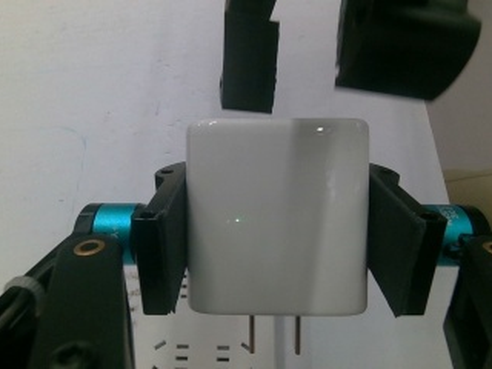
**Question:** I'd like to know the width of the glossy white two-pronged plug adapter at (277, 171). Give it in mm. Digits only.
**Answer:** 43

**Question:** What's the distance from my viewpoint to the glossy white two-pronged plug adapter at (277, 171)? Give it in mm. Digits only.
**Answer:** 79

